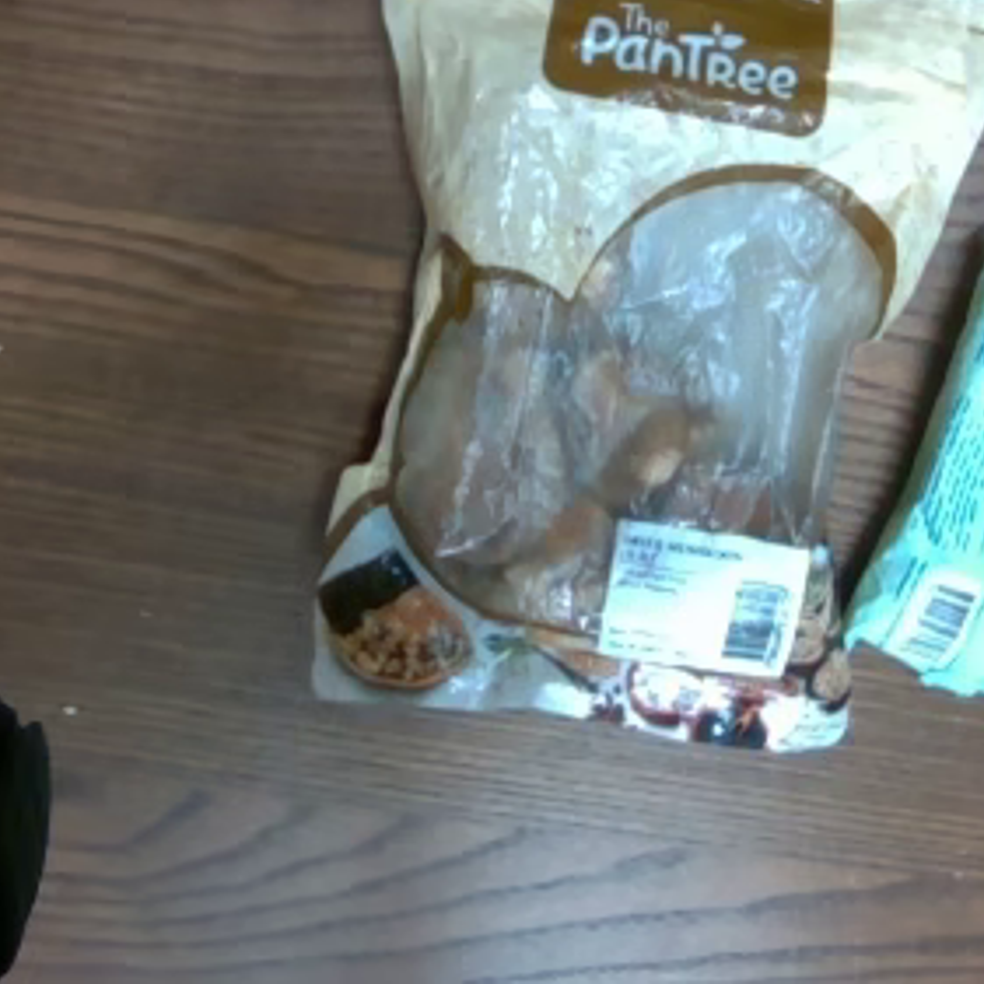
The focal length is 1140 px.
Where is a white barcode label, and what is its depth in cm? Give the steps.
Position in the image: (702, 597)
Edge pixels: (611, 586), (798, 617)
Size in the image = sqrt((798 - 611)^2 + (617 - 586)^2) = 190 px
True size: about 4.8 cm
Distance from the camera = focal length * true size / size in the image = 1140 * 4.8 / 190 = 28.8 cm
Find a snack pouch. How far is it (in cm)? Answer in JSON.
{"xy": [695, 68], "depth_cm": 27.6}
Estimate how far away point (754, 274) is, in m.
0.282
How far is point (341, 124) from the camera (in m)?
0.304
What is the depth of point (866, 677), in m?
0.330
